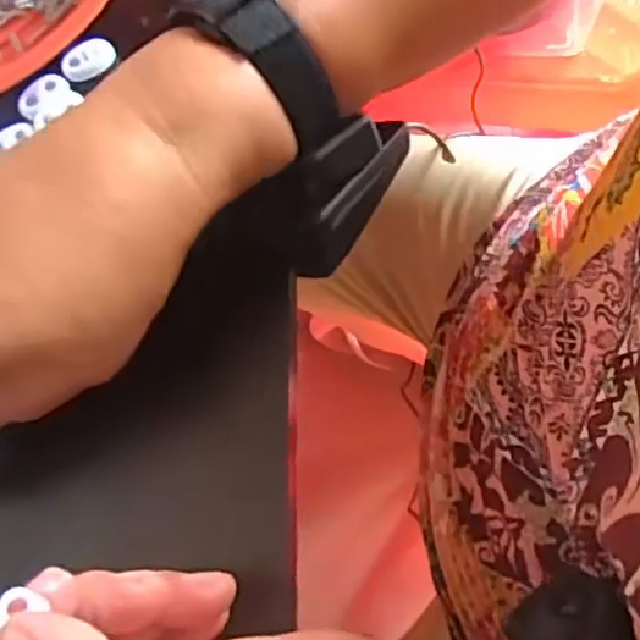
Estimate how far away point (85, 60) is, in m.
0.326
